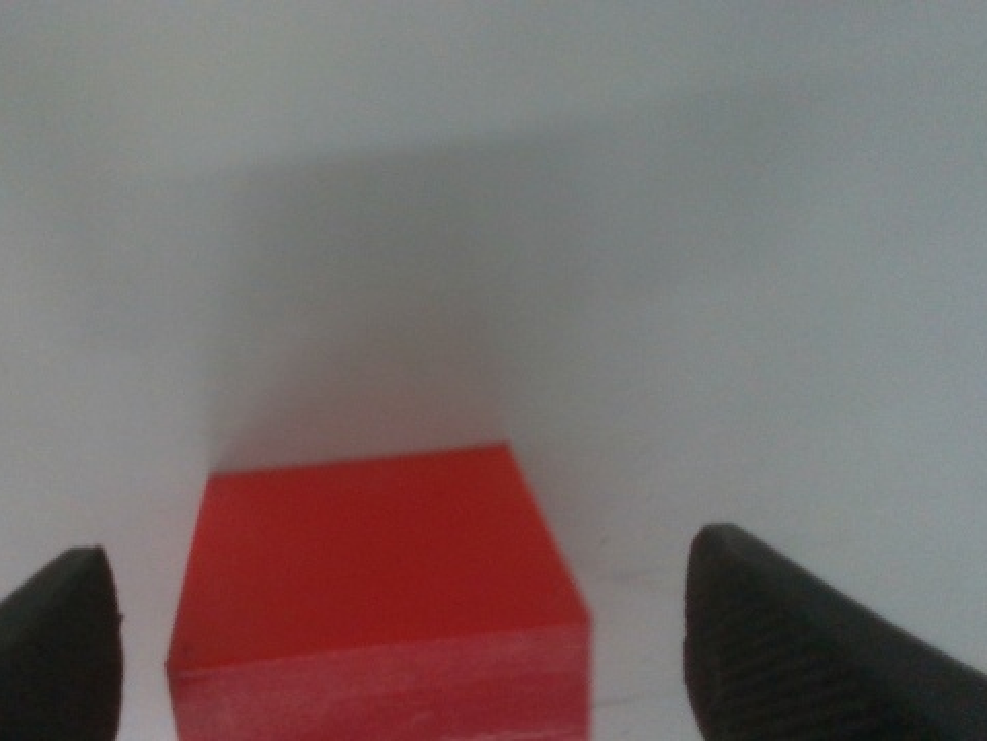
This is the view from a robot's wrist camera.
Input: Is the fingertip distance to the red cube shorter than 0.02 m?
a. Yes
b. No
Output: a
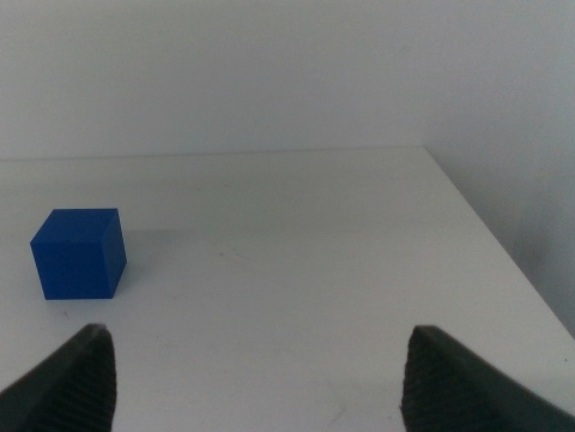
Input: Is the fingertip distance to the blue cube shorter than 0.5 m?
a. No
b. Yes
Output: b
